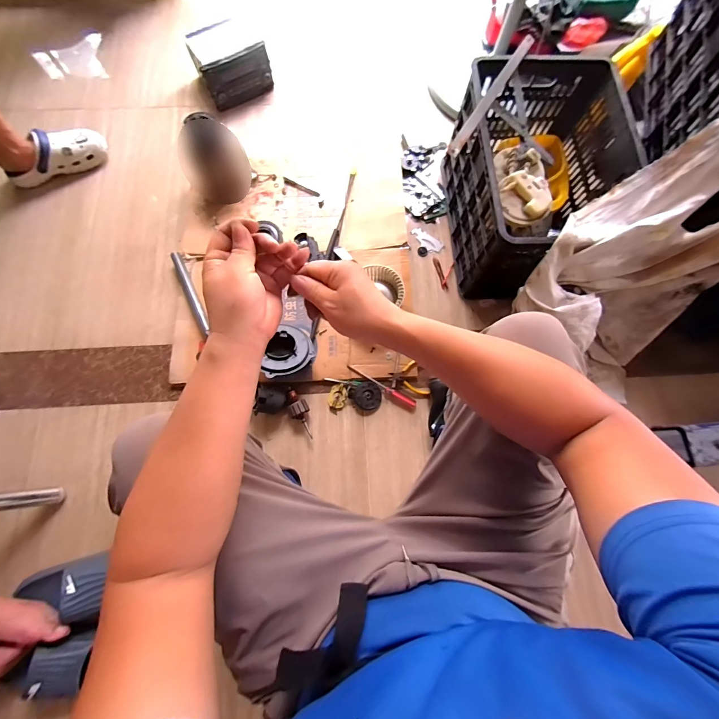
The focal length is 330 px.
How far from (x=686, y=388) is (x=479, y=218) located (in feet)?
2.490

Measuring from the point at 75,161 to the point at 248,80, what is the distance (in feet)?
1.906

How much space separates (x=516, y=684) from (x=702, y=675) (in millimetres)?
96

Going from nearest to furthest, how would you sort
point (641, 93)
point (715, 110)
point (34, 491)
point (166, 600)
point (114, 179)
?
1. point (166, 600)
2. point (715, 110)
3. point (34, 491)
4. point (641, 93)
5. point (114, 179)

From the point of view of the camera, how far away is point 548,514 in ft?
1.289

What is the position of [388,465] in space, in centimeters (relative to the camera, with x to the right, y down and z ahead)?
(7.2, 26.4, 82.7)

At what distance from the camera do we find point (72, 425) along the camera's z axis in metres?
0.814

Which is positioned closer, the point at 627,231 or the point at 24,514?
the point at 627,231

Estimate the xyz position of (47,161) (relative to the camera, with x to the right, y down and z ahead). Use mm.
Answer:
(-912, -580, 957)

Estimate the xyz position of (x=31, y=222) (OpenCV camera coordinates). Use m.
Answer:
(-0.981, -0.412, 0.984)

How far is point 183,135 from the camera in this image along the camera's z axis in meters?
0.840

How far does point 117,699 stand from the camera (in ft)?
0.713

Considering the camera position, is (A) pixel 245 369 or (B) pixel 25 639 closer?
(A) pixel 245 369

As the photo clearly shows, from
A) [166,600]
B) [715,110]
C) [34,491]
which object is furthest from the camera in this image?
[34,491]

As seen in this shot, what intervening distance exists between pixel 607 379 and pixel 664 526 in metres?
0.793

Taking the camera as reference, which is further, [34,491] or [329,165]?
[329,165]

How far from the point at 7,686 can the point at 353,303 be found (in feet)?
3.431

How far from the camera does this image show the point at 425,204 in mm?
972

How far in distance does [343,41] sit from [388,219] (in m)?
0.754

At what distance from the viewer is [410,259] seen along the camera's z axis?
0.951 m

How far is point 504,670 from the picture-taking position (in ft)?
0.737

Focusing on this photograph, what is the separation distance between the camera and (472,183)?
82.3cm

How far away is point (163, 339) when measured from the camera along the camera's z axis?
3.019 ft
